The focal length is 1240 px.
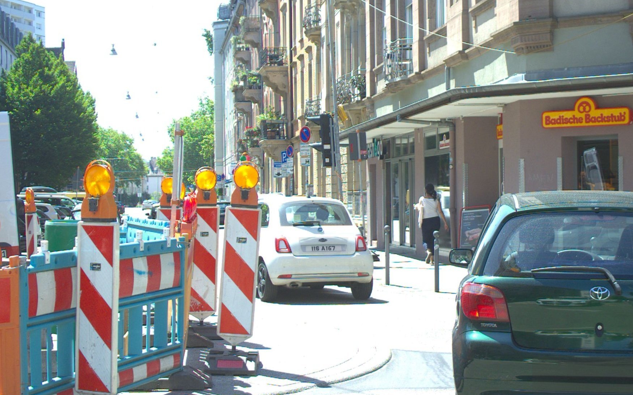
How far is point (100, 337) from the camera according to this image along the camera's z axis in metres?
7.73

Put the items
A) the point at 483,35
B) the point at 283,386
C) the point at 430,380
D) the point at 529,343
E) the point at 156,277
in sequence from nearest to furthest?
the point at 529,343 < the point at 156,277 < the point at 283,386 < the point at 430,380 < the point at 483,35

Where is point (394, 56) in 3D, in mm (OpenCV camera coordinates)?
(2402, -4341, 38447)

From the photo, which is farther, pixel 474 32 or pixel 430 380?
pixel 474 32

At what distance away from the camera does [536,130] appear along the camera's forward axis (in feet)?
70.2

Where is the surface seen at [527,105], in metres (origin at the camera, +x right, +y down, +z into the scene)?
(3.65, -1.58, 21.44)

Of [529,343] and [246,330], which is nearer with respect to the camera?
[529,343]

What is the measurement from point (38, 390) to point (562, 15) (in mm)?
14725

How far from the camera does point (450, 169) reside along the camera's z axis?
2855 cm

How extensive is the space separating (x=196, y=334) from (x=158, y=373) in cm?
97

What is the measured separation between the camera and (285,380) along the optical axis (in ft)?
31.4

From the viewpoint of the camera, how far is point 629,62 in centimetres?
2000

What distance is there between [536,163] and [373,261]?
5595mm

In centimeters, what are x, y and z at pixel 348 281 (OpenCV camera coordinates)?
(44, 114, 1687)

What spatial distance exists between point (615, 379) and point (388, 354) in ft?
15.4

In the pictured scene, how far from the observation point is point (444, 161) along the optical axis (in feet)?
96.5

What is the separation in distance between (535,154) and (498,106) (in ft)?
3.47

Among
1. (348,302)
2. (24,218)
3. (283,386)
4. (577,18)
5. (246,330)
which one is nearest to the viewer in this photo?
(283,386)

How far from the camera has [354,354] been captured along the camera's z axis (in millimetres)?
11100

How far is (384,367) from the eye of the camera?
1033 cm

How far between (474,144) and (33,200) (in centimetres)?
1232

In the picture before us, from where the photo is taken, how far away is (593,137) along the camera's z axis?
20.3 meters

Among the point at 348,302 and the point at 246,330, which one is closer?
the point at 246,330
